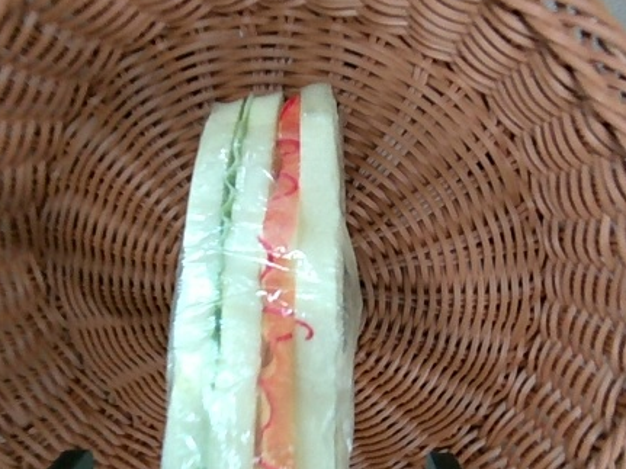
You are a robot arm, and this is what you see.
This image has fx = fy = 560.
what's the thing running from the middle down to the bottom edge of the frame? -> a wrapped sandwich
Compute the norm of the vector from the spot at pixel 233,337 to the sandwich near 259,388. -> approx. 1.6 cm
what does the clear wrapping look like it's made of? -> thin plastic film
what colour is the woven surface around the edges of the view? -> brown
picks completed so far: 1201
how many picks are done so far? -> 1201 picks are done so far.
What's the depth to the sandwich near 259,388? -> approx. 15.2 cm
